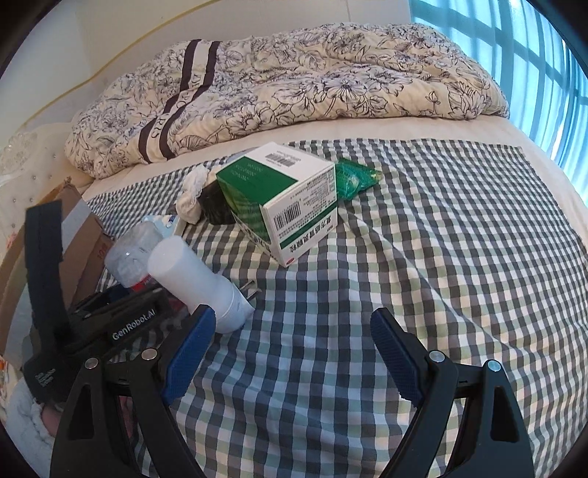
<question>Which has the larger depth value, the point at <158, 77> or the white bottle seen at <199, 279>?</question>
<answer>the point at <158, 77></answer>
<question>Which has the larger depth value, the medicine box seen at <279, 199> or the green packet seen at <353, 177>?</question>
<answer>the green packet</answer>
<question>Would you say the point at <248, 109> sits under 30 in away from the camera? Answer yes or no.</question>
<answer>yes</answer>
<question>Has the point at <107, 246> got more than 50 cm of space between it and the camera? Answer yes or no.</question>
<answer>no</answer>
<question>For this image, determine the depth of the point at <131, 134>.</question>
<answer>501 mm</answer>
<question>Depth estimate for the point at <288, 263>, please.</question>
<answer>214 mm</answer>
